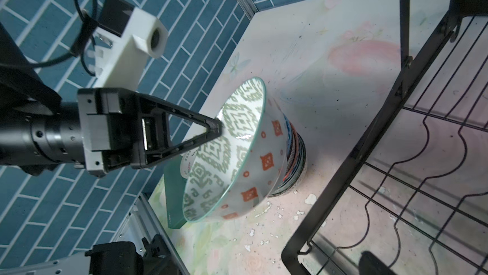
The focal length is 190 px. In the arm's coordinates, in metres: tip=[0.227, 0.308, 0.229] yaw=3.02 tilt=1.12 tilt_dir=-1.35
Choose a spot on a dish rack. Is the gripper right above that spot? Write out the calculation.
Dish rack: at (425, 199)
Where the gripper would land: (358, 270)
Gap right in the image ≈ 0.094 m
Gap up in the image ≈ 0.069 m
Image right, in the arm's axes = (cos(yaw), sin(yaw)) = (cos(3.02), sin(3.02)) = (-0.993, 0.121)
Image up, in the arm's axes = (-sin(yaw), cos(yaw)) = (-0.121, -0.993)
Move = gap right × image right + gap up × image up = 0.094 × (-0.993, 0.121) + 0.069 × (-0.121, -0.993) = (-0.102, -0.057) m
Target = tip + move = (0.227, 0.308) + (-0.102, -0.057) = (0.125, 0.251) m
Length of the move = √((-0.102)² + (-0.057)²) = 0.117 m
Lined up (within 0.02 m)? 0.117 ≥ 0.02, so no
